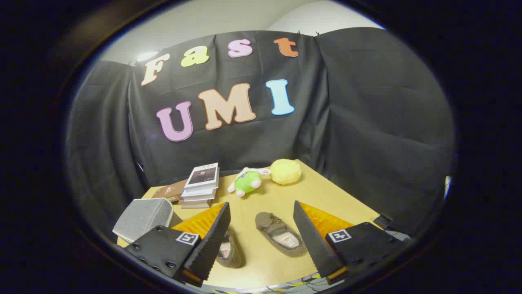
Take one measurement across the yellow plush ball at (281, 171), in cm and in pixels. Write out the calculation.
True size ~ 15.2 cm
Endpoints: (271, 173), (300, 169)
Size in the image = sqrt((300 - 271)**2 + (173 - 169)**2) = 29 px
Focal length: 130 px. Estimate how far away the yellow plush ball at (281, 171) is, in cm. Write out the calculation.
Depth = focal length * true size / size in the image = 130 * 15.2 / 29 = 68.1 cm
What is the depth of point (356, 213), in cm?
35.7
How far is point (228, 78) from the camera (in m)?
0.85
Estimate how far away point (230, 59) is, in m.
0.80
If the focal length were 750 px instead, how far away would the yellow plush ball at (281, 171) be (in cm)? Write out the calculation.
Depth = focal length * true size / size in the image = 750 * 15.2 / 29 = 393.1 cm
